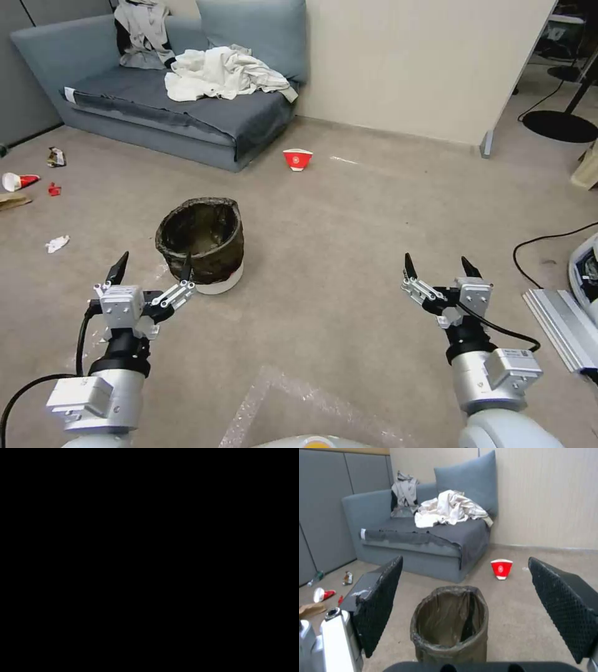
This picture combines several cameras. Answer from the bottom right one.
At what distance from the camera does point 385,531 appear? 139.0 centimetres
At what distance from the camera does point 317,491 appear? 147.0 centimetres
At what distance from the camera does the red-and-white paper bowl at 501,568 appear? 111.9 centimetres
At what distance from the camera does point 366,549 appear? 166.9 centimetres
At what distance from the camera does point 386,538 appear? 140.7 centimetres
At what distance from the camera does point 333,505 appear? 159.3 centimetres
